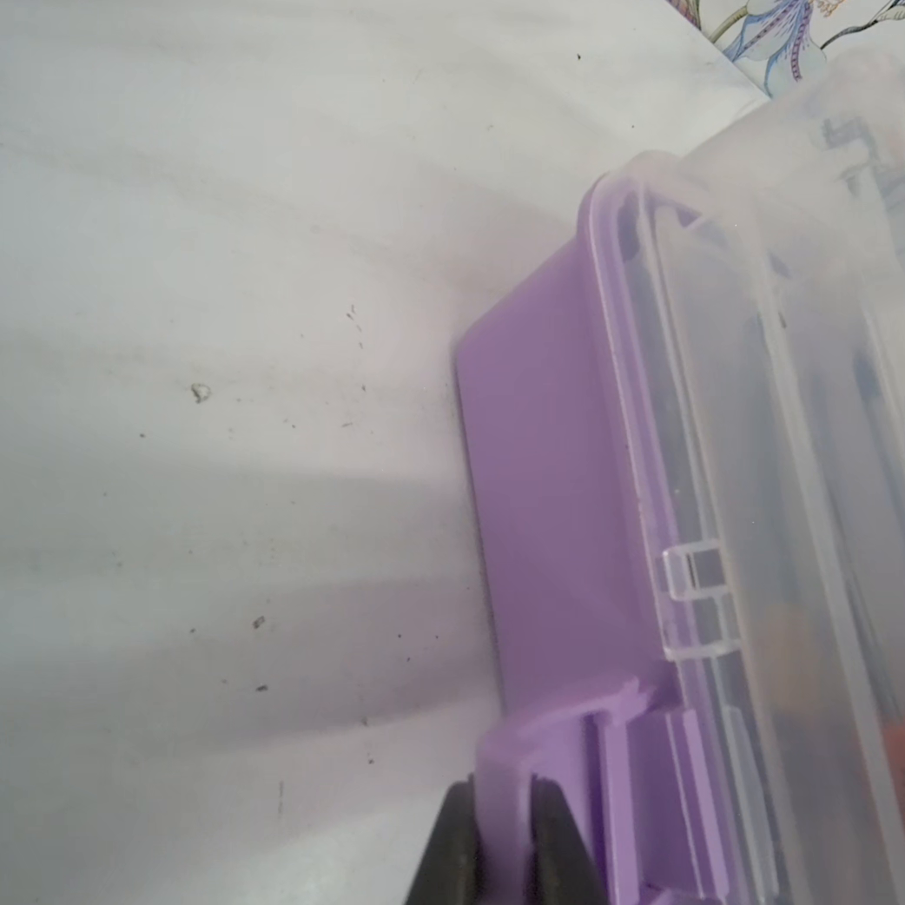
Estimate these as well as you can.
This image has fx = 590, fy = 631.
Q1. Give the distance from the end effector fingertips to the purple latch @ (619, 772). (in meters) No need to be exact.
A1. 0.03 m

